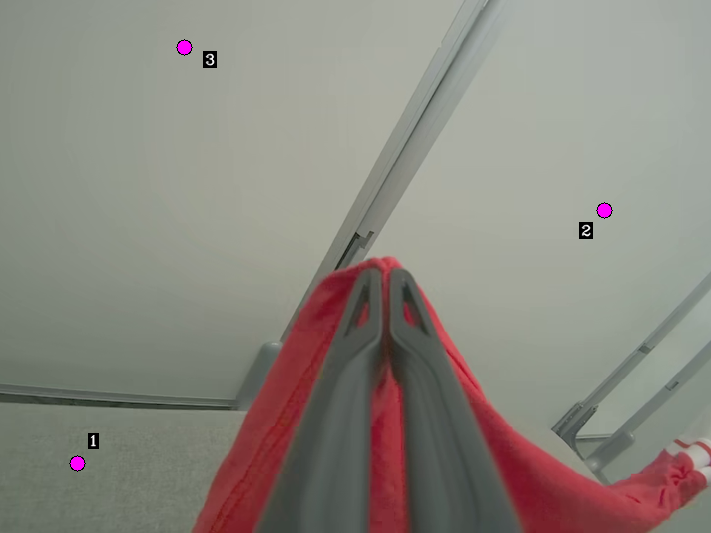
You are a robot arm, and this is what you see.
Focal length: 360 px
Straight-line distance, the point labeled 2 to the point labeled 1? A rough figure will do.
~88cm

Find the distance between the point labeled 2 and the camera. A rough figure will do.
~71cm

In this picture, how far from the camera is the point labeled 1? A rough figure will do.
~29cm

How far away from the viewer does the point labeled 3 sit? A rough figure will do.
~41cm

